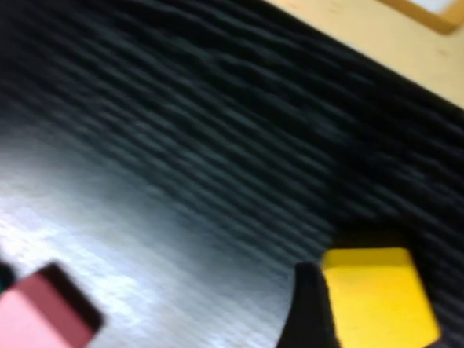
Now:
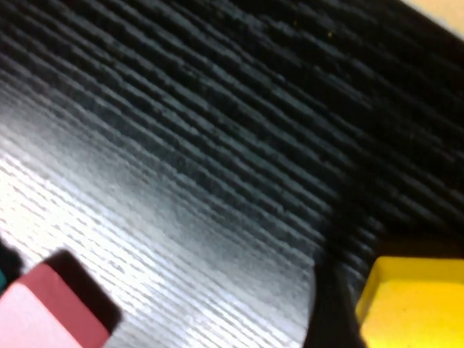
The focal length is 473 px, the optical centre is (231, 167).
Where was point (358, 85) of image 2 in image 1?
[290, 104]
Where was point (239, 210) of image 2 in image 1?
[202, 215]
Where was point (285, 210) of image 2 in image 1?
[242, 213]
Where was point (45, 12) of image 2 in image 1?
[34, 56]
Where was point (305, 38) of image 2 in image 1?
[246, 68]
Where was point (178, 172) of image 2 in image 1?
[149, 184]
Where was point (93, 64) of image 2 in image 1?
[74, 97]
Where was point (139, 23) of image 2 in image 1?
[111, 62]
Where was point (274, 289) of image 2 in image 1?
[235, 284]
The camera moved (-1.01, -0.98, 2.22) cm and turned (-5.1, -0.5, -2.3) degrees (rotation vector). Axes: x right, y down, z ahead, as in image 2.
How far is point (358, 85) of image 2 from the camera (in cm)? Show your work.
Match in image 1: (290, 104)
Lens distortion: small
With the camera's turn undone = (290, 104) rotated by (5.1, 0.5, 2.3) degrees = (299, 63)
Disparity in x = 299 - 358 = -59 px
Pixels from centre = 299 - 231 = 68 px
Depth = (focal length * move right - pixels from centre * move ahead) / disparity = (473 * (-1.01) - 68 * 2.22) / (-59) = (-477.73 - 150.96) / (-59) = -628.69 / (-59) = 10.7 cm
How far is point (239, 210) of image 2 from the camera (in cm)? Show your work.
Match in image 1: (202, 215)
Lens distortion: small
With the camera's turn undone = (202, 215) rotated by (5.1, 0.5, 2.3) degrees = (205, 172)
Disparity in y = 172 - 210 = -38 px
Pixels from centre = 172 - 167 = 5 px
Depth = (focal length * move down - pixels from centre * move ahead) / disparity = (473 * (-0.98) - 5 * 2.22) / (-38) = (-463.54 - 11.1) / (-38) = -474.64 / (-38) = 12.5 cm
